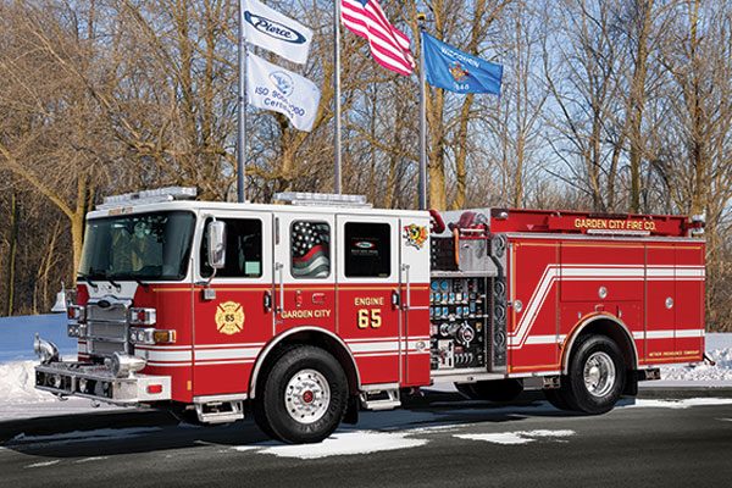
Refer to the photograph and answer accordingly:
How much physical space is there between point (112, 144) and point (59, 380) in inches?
478

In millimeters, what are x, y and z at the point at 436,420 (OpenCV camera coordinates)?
(869, 2185, 12609)

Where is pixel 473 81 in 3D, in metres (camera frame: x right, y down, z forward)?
(2.03, -3.07, 19.16)

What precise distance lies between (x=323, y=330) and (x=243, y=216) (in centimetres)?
146

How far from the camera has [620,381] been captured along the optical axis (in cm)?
1341

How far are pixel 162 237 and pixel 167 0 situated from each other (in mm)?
13902

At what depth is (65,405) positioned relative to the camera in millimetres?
13734

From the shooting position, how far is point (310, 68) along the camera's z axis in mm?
24453

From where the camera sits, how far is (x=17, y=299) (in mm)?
50312

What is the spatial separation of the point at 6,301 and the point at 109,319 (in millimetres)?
36523

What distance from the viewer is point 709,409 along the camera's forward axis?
13695 mm

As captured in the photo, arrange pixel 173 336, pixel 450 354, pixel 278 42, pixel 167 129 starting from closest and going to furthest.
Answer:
pixel 173 336 → pixel 450 354 → pixel 278 42 → pixel 167 129

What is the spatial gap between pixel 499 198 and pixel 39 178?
72.1ft

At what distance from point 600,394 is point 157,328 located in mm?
6316

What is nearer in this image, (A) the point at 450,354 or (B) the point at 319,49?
(A) the point at 450,354

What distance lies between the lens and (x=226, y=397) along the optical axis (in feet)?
32.6

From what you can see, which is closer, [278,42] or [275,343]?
[275,343]

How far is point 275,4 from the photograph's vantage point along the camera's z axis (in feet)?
77.5

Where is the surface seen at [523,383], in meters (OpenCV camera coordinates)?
(1.94, 1.72, 12.52)

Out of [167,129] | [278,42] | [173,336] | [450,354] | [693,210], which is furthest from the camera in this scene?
[693,210]

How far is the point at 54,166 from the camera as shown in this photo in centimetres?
2278

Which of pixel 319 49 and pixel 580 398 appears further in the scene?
pixel 319 49

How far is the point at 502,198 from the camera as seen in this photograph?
40562mm
